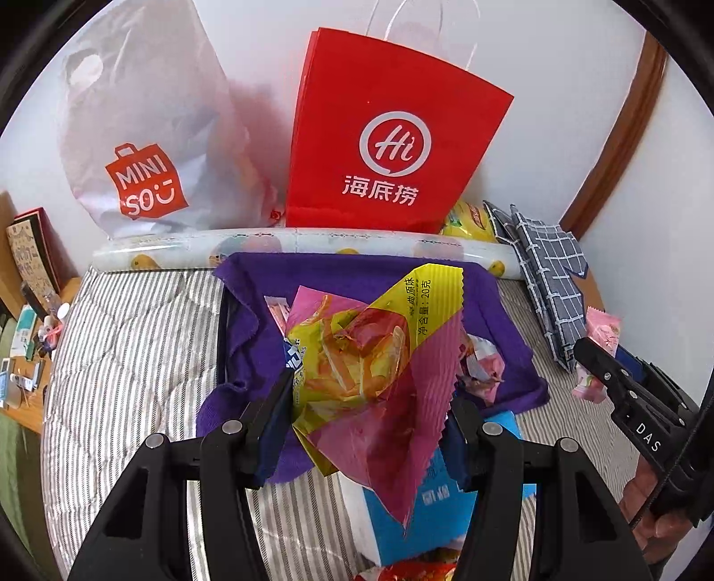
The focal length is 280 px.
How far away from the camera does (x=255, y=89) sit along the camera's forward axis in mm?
271

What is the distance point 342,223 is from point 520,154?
0.399 metres

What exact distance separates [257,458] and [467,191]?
54.7 centimetres

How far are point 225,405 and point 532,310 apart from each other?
0.468 m

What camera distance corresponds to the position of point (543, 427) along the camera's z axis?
10.69 inches

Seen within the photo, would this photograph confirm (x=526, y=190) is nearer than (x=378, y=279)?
No

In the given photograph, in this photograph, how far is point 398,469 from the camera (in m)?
0.088

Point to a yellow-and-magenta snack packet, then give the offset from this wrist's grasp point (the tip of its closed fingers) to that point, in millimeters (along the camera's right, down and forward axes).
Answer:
[379, 357], offset (6, -16, -36)

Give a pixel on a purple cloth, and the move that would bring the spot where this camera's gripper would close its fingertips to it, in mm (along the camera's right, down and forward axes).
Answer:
(338, 272), offset (-27, -71, 185)

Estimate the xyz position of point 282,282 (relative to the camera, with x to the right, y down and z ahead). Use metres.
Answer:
(-0.089, -0.024, 0.293)

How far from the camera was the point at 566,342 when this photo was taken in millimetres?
331

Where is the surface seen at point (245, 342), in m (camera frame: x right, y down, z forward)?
(-0.108, 0.035, 0.235)

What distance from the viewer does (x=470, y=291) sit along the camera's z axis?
36.4cm

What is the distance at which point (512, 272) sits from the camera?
0.418 metres

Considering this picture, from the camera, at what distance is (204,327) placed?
24.8 cm

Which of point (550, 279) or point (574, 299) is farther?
point (574, 299)

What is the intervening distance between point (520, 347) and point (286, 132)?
16.94 inches

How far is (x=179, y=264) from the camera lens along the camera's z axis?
0.860ft

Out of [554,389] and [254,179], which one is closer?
[254,179]
